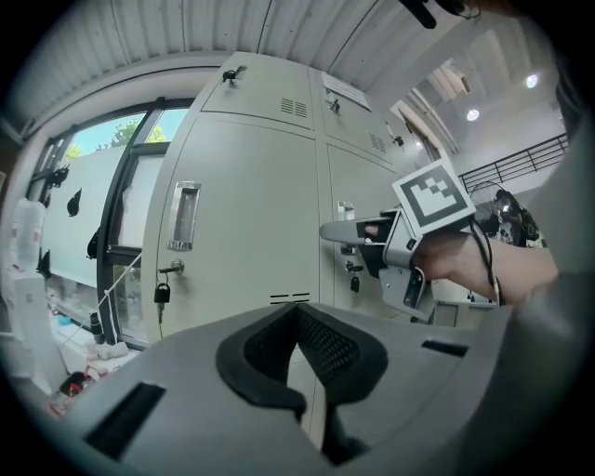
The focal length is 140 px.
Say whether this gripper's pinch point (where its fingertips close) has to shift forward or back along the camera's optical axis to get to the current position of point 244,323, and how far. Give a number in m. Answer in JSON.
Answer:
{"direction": "back", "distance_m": 0.037}

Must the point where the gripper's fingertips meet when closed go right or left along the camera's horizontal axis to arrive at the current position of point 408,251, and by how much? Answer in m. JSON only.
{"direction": "right", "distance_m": 0.096}

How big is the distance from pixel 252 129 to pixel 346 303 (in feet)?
1.29

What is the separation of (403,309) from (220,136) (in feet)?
1.26

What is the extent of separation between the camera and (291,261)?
226 millimetres

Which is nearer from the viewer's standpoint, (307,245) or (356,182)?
(307,245)

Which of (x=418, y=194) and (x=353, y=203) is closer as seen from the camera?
(x=418, y=194)

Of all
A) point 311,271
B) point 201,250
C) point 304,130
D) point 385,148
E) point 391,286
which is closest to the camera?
point 391,286

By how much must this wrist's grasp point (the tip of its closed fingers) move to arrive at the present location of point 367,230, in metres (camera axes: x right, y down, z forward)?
(0.078, -0.060, 0.048)

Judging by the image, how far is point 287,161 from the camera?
0.823 feet

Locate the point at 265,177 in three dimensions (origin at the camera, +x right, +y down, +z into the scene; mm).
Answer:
(-54, -102, 232)

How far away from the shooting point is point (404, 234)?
0.12 metres

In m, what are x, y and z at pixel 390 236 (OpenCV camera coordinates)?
(0.095, 0.001, 0.126)

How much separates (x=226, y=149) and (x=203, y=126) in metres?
0.08

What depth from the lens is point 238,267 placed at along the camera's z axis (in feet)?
0.65

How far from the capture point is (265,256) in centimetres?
21.4

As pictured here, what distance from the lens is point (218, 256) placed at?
191 millimetres

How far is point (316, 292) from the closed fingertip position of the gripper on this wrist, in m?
0.13

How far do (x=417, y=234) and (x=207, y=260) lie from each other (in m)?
0.26

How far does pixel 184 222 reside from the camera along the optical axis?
0.18 metres

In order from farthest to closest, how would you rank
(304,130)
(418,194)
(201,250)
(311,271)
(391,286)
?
1. (304,130)
2. (311,271)
3. (201,250)
4. (391,286)
5. (418,194)

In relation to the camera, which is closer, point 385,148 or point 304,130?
point 304,130

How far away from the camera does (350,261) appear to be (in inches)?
10.41

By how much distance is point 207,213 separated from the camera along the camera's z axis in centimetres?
19.3

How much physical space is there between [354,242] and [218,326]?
0.16 metres

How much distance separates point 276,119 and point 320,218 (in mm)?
243

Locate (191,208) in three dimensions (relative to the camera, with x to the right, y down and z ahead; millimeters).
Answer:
(-161, -41, 185)
